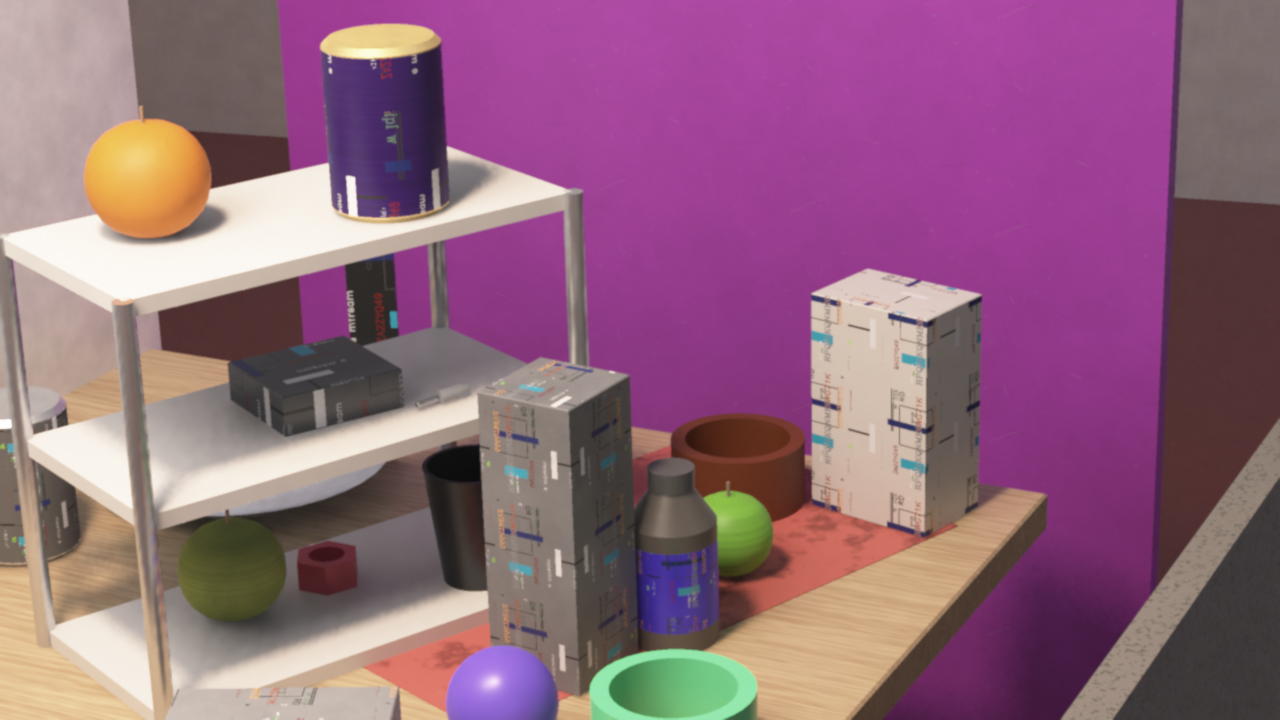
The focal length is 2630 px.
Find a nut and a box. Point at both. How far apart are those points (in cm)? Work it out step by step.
Nut: at (327, 568), depth ≈ 173.9 cm
Box: at (315, 385), depth ≈ 166.1 cm
Offset in the image plane ≈ 12.2 cm
Depth offset = 173.9 - 166.1 = 7.8 cm
Total distance = √(offset in the image plane² + depth offset²) = √(12.2² + 7.8²) = 14.5 cm
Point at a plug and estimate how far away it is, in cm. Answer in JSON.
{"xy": [446, 395], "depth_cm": 169.6}
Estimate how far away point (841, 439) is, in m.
1.855
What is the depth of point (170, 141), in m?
1.577
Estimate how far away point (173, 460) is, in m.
1.622
